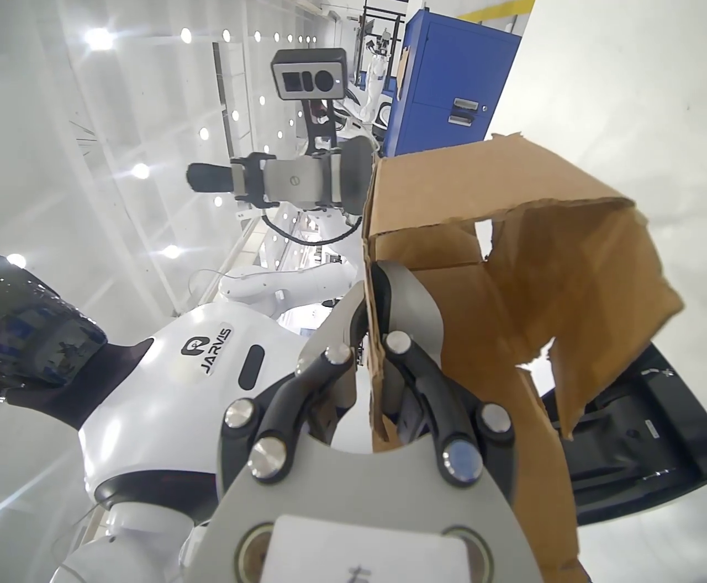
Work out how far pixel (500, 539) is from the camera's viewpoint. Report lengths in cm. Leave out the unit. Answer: 4.5
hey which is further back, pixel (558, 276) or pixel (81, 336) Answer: pixel (81, 336)
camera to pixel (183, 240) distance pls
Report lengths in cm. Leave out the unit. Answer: 394.8
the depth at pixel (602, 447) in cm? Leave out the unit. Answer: 61.7
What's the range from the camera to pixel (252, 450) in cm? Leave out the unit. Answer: 5.7
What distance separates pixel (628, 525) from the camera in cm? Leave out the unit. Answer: 48.0
